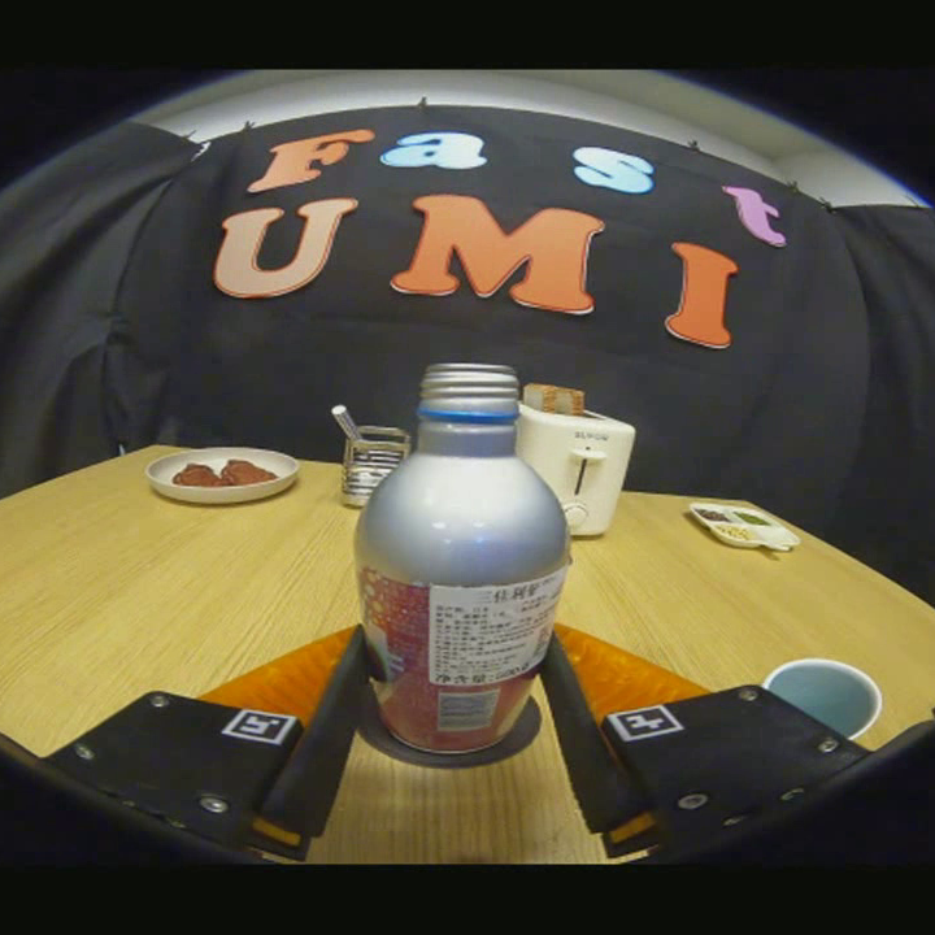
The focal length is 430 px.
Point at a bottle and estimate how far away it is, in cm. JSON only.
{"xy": [461, 530], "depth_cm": 9.8}
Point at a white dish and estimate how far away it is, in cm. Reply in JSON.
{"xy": [277, 462], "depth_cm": 58.3}
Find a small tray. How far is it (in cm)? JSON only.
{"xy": [744, 527], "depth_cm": 48.3}
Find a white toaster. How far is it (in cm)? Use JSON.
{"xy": [570, 446], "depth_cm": 40.3}
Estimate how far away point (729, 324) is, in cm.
61.3
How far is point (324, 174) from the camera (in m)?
0.61
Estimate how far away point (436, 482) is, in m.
0.10
